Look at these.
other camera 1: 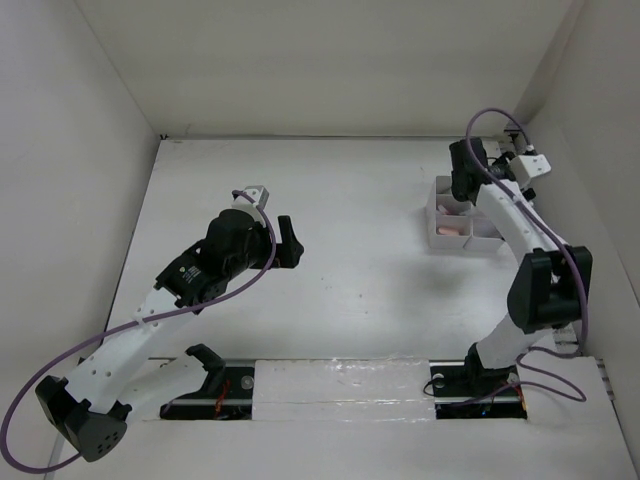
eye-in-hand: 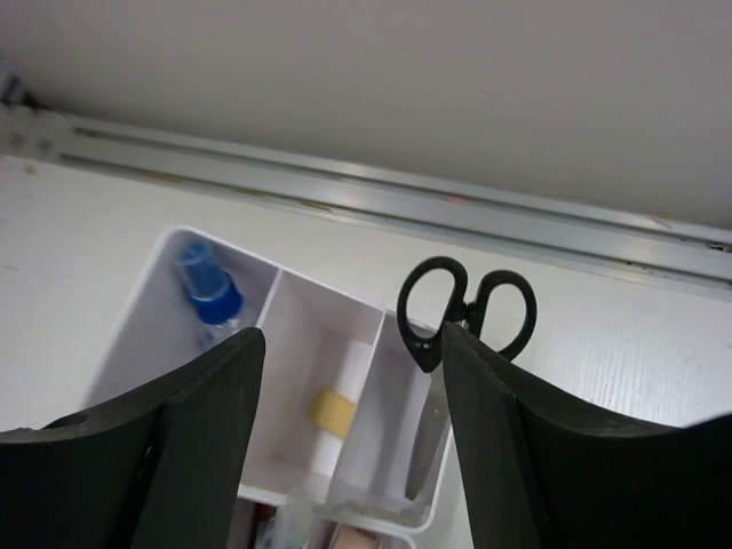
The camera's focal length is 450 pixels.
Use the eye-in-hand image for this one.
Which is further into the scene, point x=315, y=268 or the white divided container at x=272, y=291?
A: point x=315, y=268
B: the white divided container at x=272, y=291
A
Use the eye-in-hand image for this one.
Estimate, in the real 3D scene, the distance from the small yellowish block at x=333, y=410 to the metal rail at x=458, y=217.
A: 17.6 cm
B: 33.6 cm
A
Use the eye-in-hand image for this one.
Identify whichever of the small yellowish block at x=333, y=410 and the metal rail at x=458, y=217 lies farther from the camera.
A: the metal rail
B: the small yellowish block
A
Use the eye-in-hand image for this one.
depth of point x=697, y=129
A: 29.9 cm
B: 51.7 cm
A
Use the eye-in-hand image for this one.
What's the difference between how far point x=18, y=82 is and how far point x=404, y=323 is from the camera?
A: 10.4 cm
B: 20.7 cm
B
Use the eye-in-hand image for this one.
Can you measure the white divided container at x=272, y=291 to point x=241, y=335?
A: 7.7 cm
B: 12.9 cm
A
